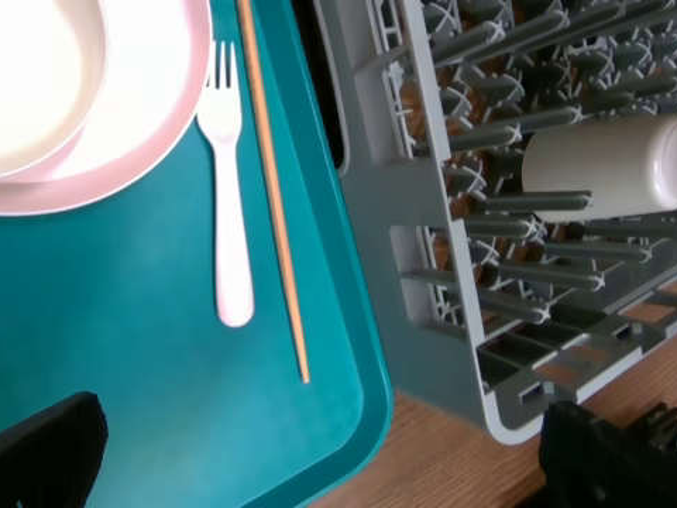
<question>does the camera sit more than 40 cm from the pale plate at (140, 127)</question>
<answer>No</answer>
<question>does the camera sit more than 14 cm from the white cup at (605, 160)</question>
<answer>Yes</answer>
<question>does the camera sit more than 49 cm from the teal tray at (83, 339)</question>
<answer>No</answer>
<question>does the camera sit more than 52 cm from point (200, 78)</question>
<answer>No</answer>
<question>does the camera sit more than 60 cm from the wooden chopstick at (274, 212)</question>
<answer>No</answer>
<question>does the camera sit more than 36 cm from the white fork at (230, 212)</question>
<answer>No</answer>
